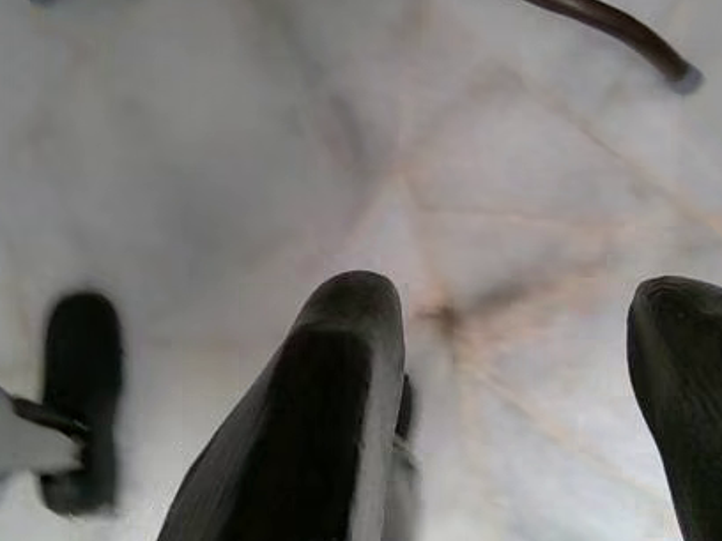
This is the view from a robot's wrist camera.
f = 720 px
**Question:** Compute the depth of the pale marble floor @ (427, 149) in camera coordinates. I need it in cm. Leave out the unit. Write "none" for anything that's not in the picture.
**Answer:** 66.7

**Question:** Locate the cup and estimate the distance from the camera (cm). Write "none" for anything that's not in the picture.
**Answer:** none

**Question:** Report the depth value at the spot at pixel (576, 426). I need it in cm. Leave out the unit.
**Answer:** 63.7

